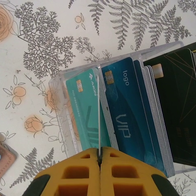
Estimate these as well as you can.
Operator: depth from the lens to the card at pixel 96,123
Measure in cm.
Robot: 13.5 centimetres.
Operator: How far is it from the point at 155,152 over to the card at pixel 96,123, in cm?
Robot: 5.1 centimetres.
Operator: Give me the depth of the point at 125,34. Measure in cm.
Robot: 18.3 centimetres.
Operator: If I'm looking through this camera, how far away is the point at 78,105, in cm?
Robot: 15.0 centimetres.
